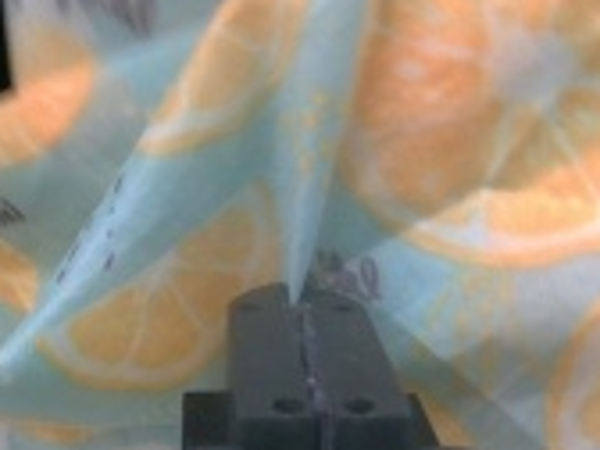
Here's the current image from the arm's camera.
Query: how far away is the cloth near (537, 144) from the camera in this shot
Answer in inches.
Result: Roughly 5.9 inches.
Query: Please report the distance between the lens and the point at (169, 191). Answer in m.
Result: It's about 0.143 metres away.
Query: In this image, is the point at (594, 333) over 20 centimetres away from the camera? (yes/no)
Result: no
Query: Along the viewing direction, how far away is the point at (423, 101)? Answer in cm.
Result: The point at (423, 101) sits about 14.7 centimetres away.
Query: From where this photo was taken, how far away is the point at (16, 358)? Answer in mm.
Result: Somewhere near 152 millimetres.
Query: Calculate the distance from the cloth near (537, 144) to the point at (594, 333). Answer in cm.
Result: Approximately 3.9 centimetres.
